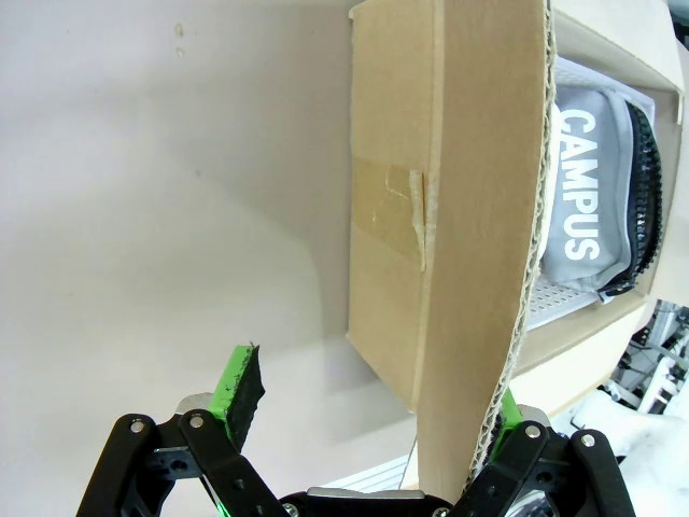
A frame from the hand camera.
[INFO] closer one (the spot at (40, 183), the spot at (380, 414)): The spot at (40, 183).
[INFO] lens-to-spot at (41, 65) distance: 6 in.
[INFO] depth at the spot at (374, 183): 9 in.
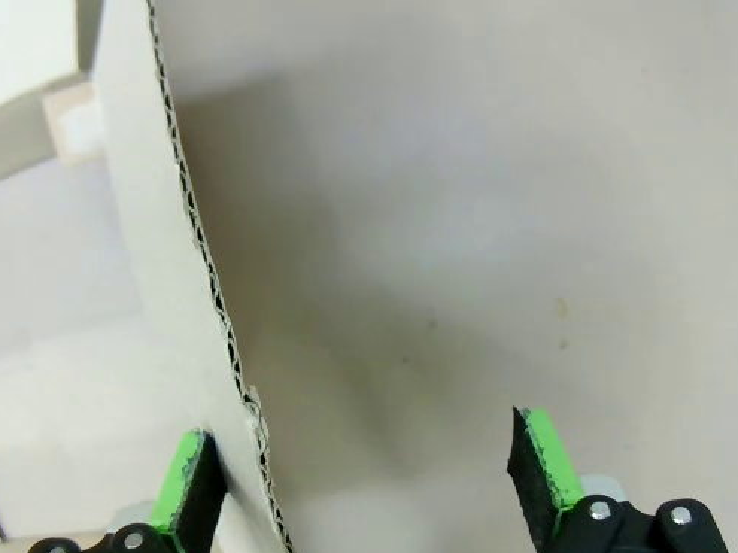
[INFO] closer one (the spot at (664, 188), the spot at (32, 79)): The spot at (32, 79).
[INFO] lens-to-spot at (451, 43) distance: 12 in.
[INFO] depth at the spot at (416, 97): 12 in.
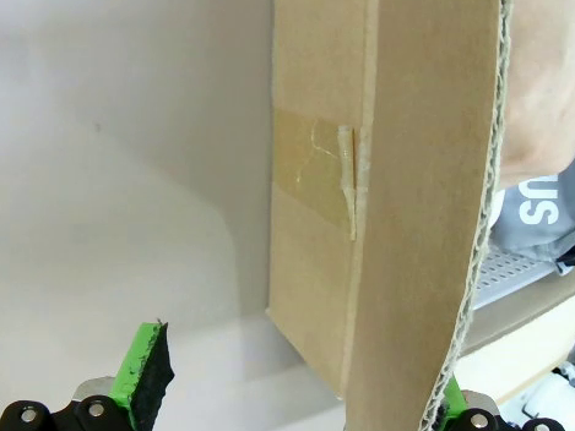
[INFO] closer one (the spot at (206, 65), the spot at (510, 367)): The spot at (206, 65).
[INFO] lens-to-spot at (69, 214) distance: 9 in.
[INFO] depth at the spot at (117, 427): 3 in.
